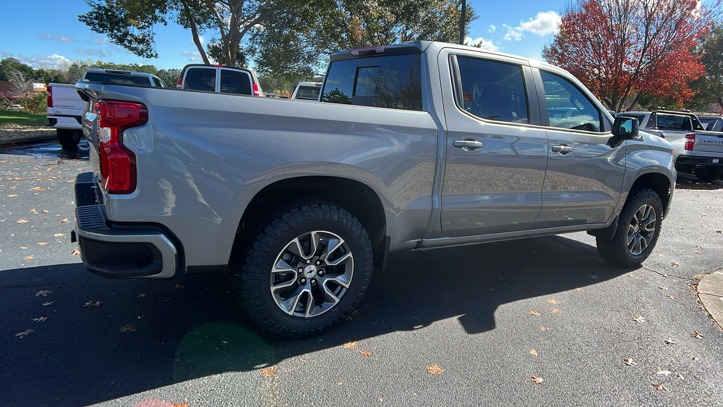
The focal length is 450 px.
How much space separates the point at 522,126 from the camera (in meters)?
3.68

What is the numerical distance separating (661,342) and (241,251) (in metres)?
3.09

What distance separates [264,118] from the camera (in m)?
2.62

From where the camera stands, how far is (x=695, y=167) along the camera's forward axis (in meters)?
13.0

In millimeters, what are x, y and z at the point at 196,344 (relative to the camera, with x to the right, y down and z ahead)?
(-1059, 908, 2908)

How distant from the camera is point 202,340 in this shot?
296 centimetres

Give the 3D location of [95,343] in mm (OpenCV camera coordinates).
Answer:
(-1681, 881, 2859)

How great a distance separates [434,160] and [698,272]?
3798 millimetres

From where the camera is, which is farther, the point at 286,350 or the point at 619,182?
the point at 619,182

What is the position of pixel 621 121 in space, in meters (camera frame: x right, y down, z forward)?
(2.43, -0.77, 4.24)

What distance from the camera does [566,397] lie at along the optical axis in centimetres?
262

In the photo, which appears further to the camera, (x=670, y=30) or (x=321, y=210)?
(x=670, y=30)

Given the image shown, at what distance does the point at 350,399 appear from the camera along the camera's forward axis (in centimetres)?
249

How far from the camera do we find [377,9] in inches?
711

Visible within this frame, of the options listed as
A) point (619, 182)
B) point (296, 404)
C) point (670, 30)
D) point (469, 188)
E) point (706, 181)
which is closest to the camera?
point (296, 404)

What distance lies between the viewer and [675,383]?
9.25 feet

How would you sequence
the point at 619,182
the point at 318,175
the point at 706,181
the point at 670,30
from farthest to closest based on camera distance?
the point at 670,30
the point at 706,181
the point at 619,182
the point at 318,175

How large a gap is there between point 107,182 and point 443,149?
213 cm

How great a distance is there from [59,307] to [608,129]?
16.2 ft

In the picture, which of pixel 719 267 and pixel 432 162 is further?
pixel 719 267

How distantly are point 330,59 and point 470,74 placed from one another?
154cm

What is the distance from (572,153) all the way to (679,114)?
10.8 metres

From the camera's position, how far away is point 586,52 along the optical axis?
60.8 ft
